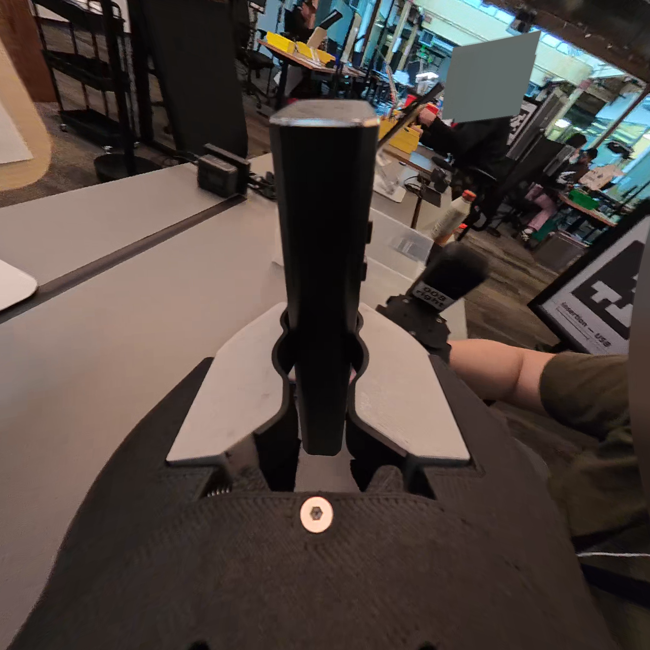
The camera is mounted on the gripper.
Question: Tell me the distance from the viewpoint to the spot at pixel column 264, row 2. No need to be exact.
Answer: The camera is 142 inches from the spot at pixel column 264, row 2.

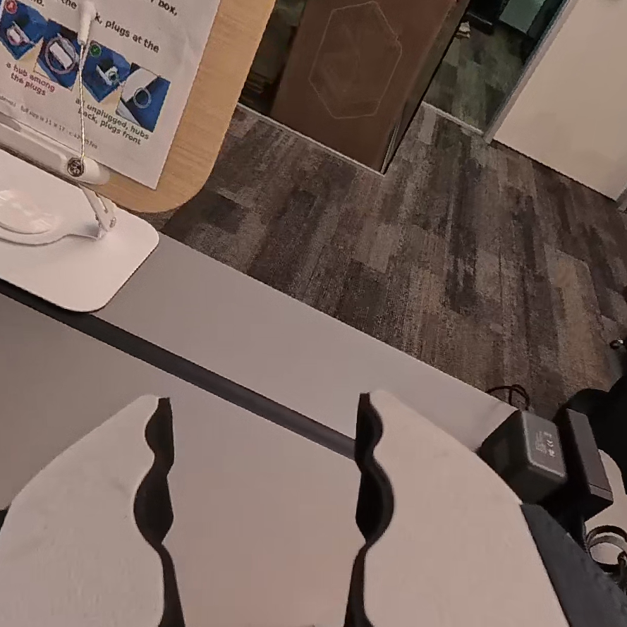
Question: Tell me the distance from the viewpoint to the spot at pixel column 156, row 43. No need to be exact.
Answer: The camera is 15 inches from the spot at pixel column 156, row 43.

